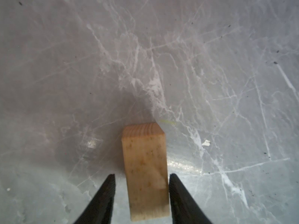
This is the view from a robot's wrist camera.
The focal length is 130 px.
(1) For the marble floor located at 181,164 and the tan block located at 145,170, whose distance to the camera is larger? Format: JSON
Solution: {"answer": "marble floor"}
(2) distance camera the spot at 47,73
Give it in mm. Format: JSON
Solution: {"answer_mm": 95}
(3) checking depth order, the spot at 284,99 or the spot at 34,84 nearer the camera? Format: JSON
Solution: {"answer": "spot at 34,84"}
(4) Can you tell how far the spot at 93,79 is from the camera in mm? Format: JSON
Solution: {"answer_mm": 101}
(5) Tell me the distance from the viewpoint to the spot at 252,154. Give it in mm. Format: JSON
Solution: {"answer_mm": 131}
